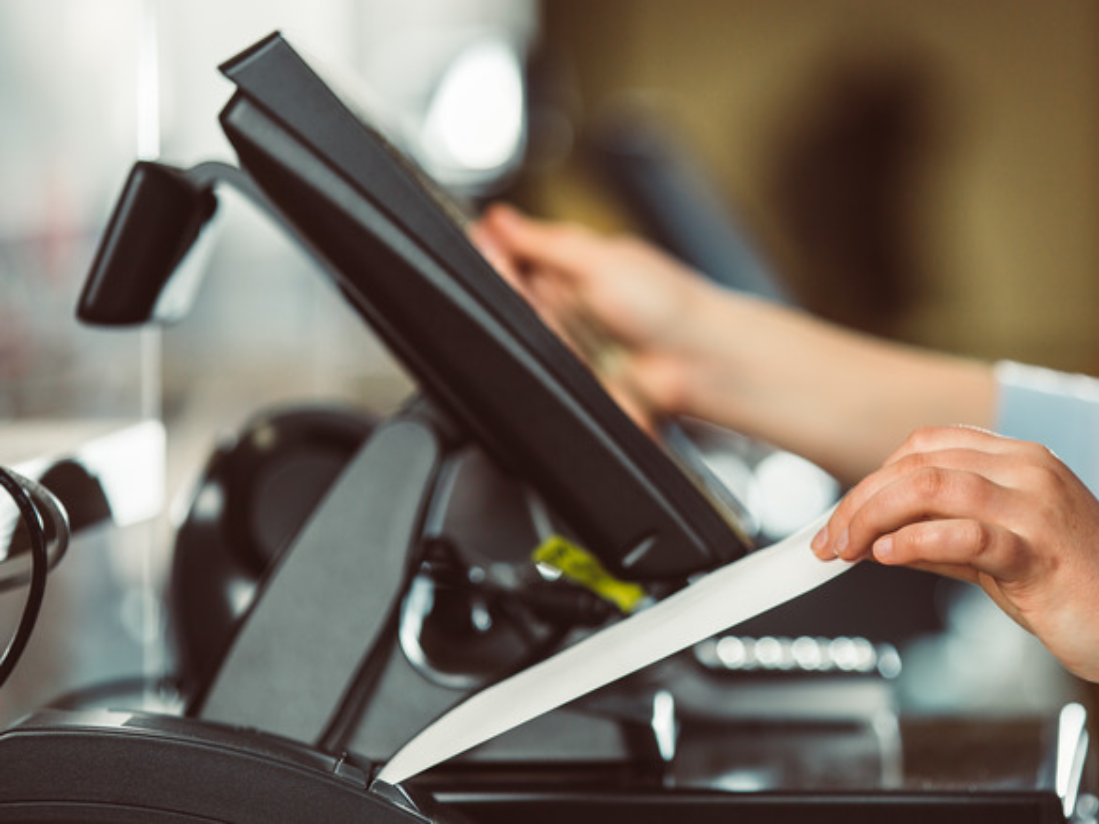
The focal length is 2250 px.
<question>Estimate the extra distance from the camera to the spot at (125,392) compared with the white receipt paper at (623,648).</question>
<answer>38.1 centimetres.</answer>
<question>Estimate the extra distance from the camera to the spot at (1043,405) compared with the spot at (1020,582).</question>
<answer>52.9 centimetres.</answer>
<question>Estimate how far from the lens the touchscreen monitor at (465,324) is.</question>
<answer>94.0 centimetres.</answer>
